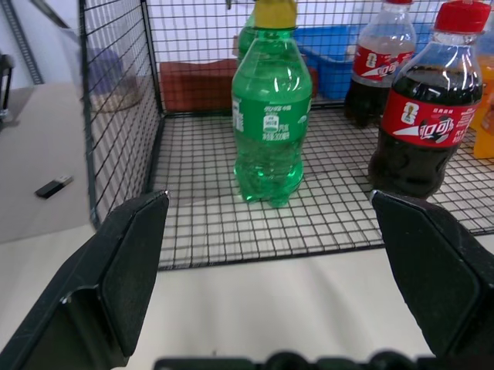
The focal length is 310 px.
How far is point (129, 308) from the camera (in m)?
0.07
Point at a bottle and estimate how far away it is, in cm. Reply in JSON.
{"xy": [436, 90], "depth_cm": 21.4}
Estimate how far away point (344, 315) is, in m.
0.20
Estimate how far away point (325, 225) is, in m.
0.27
